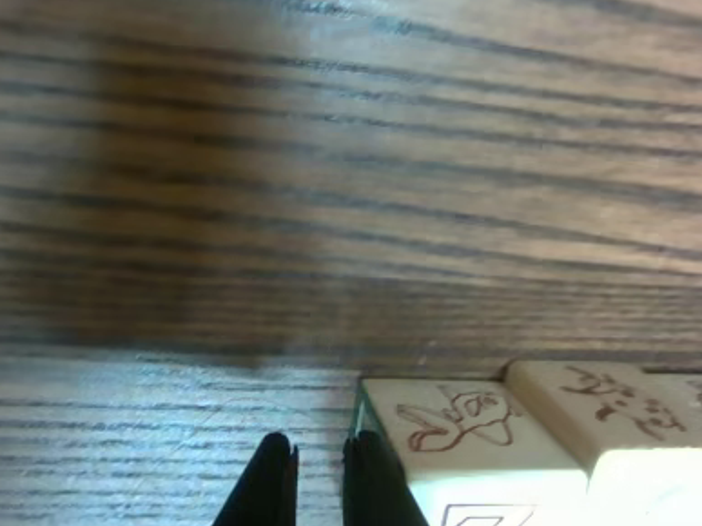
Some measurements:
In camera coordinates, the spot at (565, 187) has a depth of 11.2 cm.
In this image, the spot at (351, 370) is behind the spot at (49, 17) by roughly 3.0 cm.
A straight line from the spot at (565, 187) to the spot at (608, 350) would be 3.8 cm long.
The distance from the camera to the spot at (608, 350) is 12.6 cm.
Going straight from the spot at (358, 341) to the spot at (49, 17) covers 7.5 cm.
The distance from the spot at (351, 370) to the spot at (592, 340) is 5.1 cm.
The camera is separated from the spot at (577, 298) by 12.0 cm.
